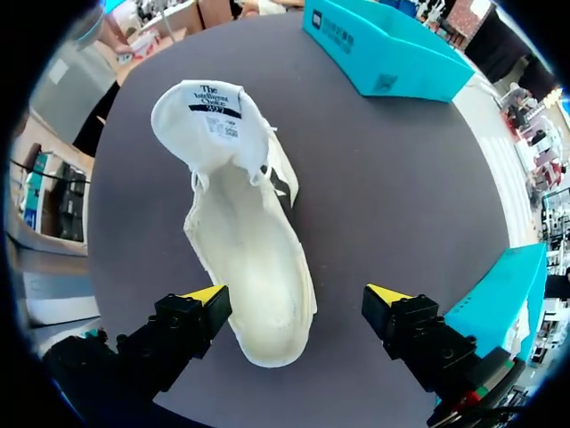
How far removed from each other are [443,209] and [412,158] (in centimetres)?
10.1

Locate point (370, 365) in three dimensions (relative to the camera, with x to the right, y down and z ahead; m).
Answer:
(0.108, 0.213, 0.198)

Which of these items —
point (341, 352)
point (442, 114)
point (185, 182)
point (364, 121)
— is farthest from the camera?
point (442, 114)

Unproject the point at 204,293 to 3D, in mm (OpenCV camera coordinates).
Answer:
(-52, 42, 90)

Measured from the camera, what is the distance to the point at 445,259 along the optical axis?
22.9 centimetres

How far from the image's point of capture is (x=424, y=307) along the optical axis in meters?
0.062

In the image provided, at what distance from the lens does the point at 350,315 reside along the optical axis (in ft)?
0.699

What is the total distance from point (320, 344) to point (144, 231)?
1.001 feet

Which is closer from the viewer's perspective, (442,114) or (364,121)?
(364,121)

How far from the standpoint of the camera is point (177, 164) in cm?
24.3

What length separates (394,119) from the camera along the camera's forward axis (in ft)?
0.893

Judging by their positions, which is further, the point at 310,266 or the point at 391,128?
the point at 391,128

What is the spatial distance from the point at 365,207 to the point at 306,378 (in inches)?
10.06

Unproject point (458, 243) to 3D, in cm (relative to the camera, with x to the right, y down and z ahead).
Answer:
(27.9, 4.2, 23.5)

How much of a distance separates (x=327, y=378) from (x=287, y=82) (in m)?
0.489

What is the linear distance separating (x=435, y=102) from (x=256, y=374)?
2.124 feet

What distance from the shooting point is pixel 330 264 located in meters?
0.225

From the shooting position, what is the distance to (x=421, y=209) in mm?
243

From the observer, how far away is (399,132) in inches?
10.50

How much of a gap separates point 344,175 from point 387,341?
0.708ft

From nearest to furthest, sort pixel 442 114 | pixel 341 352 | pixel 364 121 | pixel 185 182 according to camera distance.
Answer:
pixel 341 352
pixel 185 182
pixel 364 121
pixel 442 114

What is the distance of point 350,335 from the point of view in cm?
20.8

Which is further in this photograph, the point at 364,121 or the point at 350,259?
the point at 364,121
